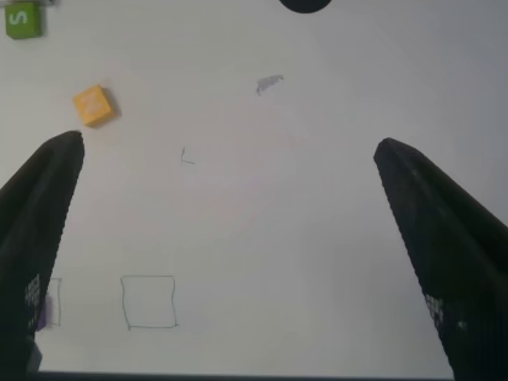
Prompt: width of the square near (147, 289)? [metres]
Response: about 0.047 m

